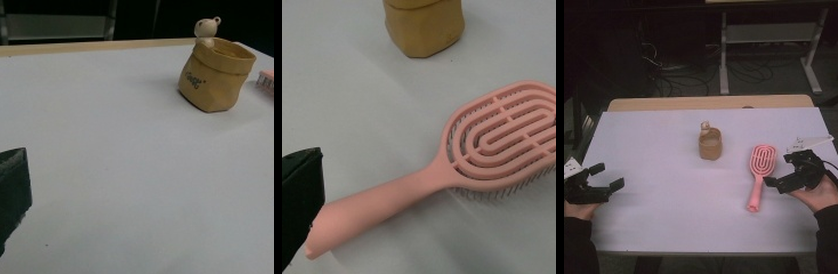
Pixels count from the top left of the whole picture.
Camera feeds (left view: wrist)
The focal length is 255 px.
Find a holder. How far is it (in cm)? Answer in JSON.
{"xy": [216, 74], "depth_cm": 30.7}
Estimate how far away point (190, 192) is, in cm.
22.3
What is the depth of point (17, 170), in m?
0.08
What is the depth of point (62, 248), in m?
0.16
